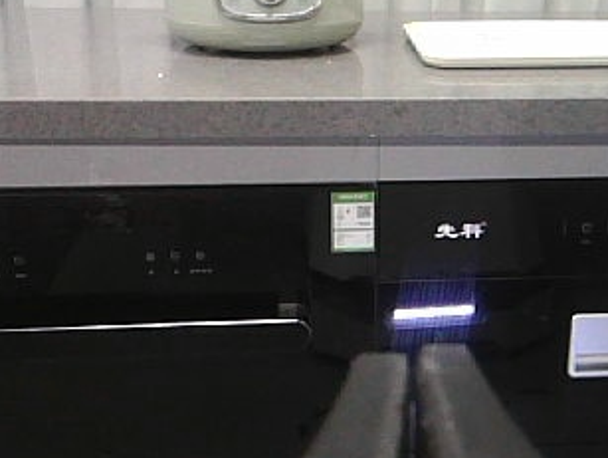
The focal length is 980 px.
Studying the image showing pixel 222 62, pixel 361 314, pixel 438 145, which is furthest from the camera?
pixel 222 62

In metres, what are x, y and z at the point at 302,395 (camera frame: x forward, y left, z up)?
(1.069, 0.001, -0.178)

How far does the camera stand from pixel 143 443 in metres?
1.08

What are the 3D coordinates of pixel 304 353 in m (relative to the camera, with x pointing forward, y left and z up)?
(1.054, -0.001, -0.132)

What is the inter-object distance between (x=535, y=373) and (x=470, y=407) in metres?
1.01

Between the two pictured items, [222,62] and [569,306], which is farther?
[222,62]

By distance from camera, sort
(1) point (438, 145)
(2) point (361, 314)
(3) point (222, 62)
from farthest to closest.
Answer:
1. (3) point (222, 62)
2. (2) point (361, 314)
3. (1) point (438, 145)

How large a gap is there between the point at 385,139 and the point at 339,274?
154mm

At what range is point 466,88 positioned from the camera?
0.99 m

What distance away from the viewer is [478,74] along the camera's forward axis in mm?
1052

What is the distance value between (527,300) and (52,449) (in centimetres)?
52.4

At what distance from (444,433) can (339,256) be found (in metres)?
0.92

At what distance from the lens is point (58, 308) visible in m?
1.03

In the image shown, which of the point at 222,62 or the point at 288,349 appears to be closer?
the point at 288,349

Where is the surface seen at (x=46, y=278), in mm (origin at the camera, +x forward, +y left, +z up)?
(1022, 256, -48)

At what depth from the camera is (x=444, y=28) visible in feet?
4.30

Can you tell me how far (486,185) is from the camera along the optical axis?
0.99m

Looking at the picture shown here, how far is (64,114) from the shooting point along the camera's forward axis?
3.141 ft

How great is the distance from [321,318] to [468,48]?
1.230 feet

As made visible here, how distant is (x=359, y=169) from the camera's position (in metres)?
0.98

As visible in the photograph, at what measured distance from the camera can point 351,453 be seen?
9.1 centimetres

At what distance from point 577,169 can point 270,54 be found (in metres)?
0.39

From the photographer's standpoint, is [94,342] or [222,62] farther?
[222,62]
